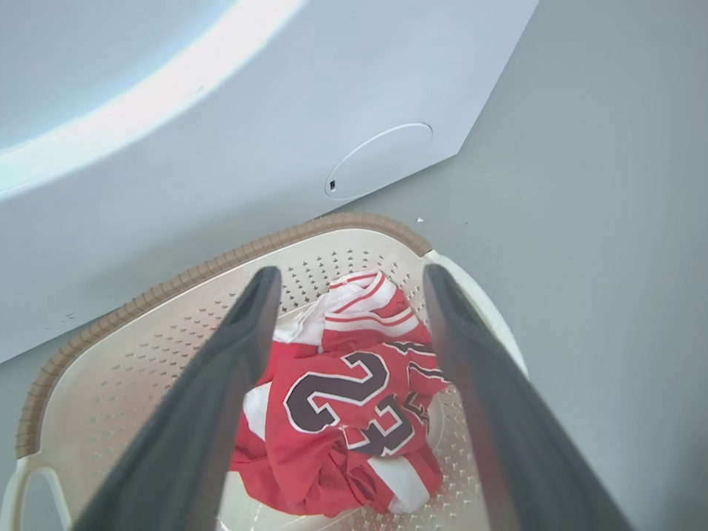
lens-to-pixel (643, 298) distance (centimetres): 41
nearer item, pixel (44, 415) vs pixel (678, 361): pixel (44, 415)
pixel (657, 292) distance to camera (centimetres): 41
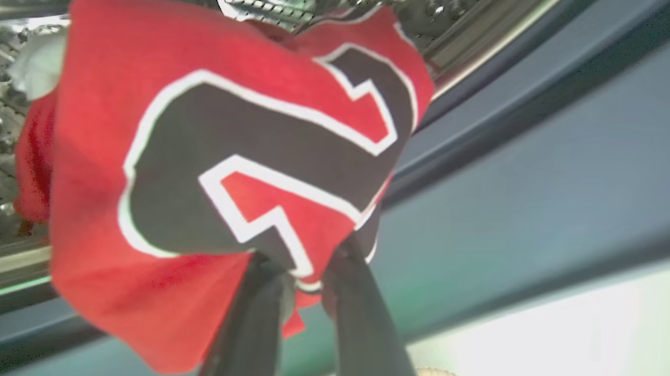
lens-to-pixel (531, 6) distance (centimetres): 15
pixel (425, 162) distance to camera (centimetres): 18
